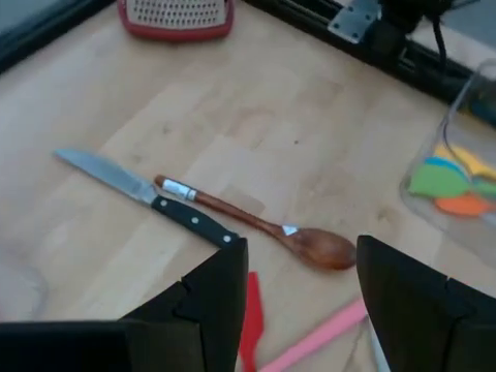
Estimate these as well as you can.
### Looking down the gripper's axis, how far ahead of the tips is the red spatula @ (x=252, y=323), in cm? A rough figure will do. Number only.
14

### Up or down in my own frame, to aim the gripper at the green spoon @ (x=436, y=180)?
down

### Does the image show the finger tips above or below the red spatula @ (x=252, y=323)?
above

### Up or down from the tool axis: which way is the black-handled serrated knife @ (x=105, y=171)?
down

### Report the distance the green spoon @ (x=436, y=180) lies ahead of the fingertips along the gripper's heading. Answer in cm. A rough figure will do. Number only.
28

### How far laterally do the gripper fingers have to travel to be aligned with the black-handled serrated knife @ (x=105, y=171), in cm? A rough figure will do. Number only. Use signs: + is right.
-18

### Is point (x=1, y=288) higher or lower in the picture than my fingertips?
lower

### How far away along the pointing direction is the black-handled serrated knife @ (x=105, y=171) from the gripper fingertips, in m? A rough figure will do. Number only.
0.23

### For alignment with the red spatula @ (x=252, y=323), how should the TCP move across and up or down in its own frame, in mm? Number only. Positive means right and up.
-25, -159

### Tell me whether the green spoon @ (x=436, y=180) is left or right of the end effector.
right

